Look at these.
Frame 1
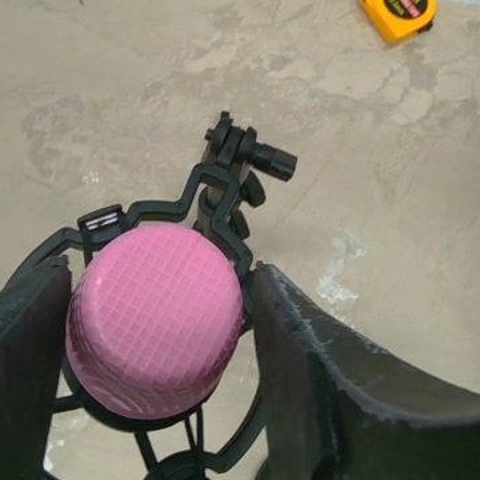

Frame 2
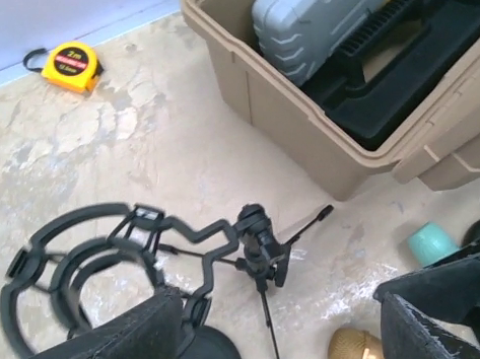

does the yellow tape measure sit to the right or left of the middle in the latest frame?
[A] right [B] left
[B] left
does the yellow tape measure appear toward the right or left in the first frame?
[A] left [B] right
[B] right
